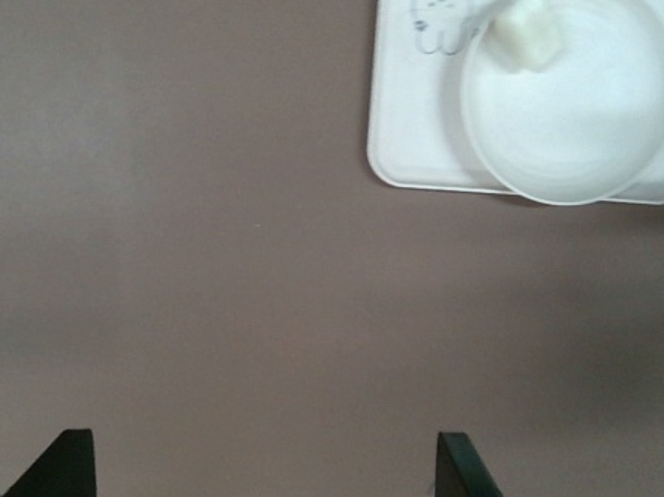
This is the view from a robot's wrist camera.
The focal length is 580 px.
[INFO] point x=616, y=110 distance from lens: 54.9 centimeters
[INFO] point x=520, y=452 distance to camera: 59.2 centimeters
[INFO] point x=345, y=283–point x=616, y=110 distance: 29.8 centimeters
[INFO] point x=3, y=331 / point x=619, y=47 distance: 63.4 centimeters
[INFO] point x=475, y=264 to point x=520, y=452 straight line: 20.0 centimeters
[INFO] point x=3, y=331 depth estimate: 53.8 centimeters
